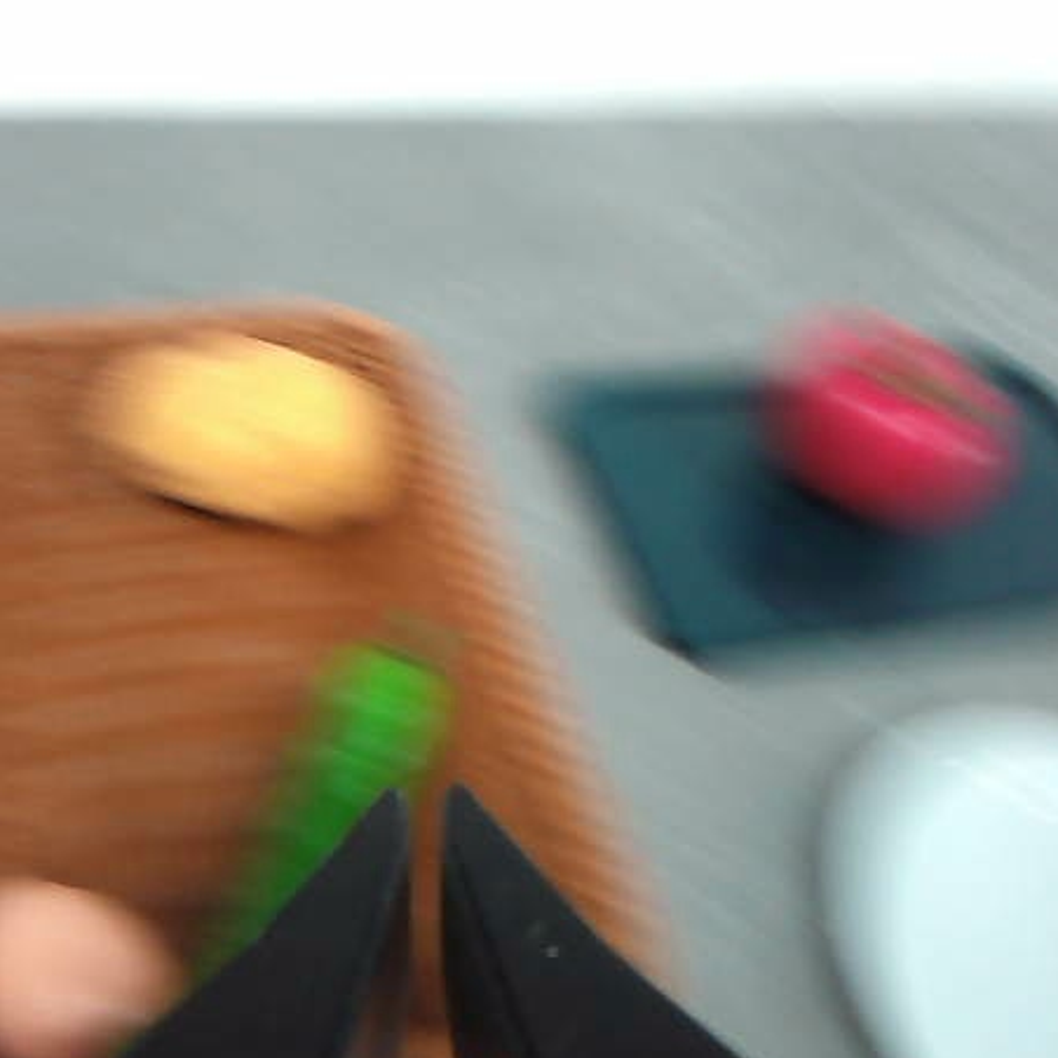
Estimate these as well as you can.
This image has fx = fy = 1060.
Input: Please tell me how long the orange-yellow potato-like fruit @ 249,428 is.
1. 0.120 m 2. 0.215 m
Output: 1
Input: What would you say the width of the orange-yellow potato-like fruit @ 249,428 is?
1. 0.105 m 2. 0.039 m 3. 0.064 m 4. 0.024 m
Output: 3
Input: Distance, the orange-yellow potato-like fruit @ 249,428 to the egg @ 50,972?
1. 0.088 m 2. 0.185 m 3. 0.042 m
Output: 2
